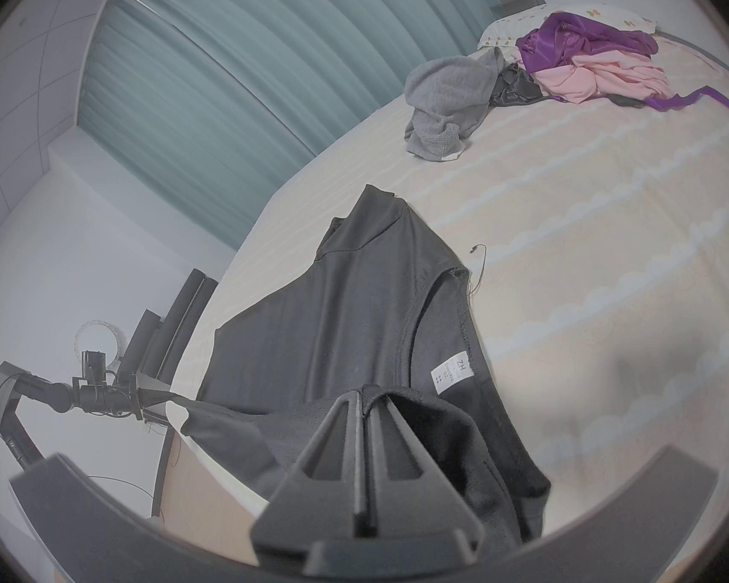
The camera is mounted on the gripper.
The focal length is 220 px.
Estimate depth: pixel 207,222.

Approximately 202 cm

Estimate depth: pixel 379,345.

Approximately 20 cm

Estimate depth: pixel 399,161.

Approximately 39 cm

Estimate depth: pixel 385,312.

Approximately 22 cm

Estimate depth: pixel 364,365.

Approximately 20 cm

